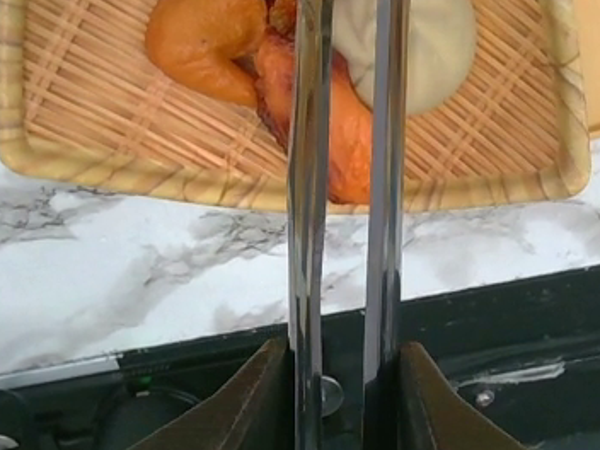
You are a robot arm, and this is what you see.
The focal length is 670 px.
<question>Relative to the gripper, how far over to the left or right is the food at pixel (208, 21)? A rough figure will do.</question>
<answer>2 in to the left</answer>
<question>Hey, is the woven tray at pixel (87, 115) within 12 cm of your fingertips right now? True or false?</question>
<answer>false</answer>
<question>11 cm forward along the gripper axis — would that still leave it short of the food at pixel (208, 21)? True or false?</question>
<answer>true</answer>
